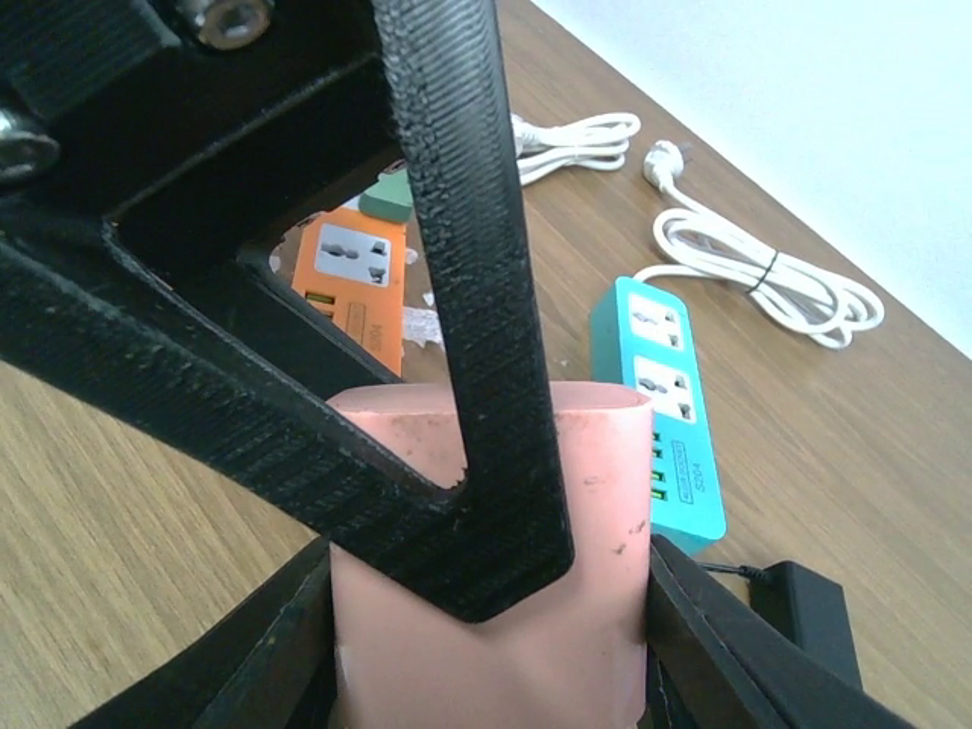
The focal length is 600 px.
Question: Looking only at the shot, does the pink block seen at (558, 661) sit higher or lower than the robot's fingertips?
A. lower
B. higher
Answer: A.

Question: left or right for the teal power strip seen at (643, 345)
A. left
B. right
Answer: B.

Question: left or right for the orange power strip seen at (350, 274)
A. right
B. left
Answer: B.

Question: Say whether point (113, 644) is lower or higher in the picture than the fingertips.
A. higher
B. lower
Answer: B.

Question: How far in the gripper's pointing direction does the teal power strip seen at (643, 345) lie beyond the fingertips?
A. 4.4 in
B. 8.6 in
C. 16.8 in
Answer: B.

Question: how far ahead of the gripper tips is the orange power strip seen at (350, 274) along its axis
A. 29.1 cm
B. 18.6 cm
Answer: B.

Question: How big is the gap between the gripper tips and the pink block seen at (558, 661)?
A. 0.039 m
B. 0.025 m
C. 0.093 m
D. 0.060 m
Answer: B.

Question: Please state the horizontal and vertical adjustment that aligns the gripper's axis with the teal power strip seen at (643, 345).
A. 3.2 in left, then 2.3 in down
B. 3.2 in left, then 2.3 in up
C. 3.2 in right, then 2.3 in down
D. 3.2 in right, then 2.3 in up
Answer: C.

